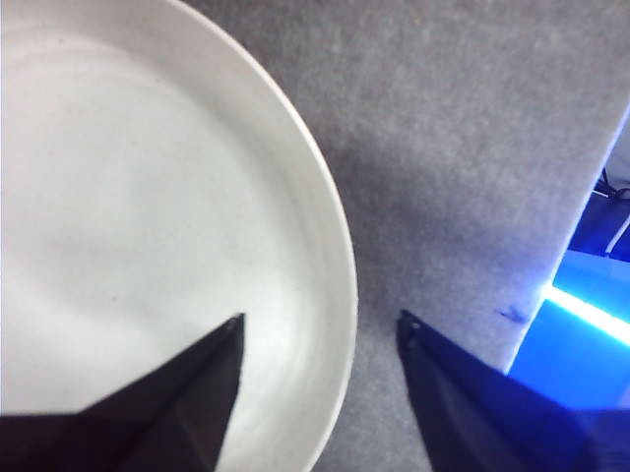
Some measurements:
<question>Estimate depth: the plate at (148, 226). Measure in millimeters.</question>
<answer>165</answer>
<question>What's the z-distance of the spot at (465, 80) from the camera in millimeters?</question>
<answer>148</answer>
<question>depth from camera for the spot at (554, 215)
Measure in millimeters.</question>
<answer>148</answer>
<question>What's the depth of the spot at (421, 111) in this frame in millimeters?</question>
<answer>151</answer>
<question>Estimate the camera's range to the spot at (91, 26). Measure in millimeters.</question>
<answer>151</answer>
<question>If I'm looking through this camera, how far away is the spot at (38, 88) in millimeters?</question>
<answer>168</answer>
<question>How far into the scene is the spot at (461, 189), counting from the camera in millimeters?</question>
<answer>152</answer>
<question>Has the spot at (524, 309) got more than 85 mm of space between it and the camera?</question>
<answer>yes</answer>
